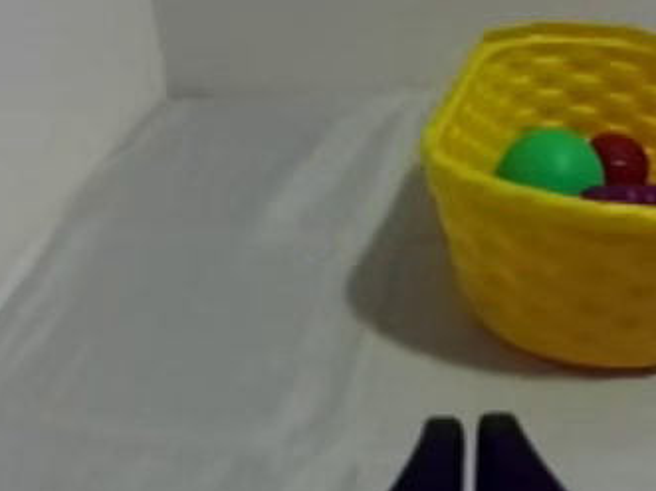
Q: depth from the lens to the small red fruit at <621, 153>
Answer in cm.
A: 47.6 cm
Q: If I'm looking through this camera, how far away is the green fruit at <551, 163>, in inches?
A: 17.1 in
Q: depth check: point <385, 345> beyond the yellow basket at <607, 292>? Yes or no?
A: yes
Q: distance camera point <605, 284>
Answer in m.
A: 0.329 m
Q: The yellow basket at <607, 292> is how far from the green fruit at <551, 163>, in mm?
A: 126 mm
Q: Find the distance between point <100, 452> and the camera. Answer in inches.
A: 15.4 in
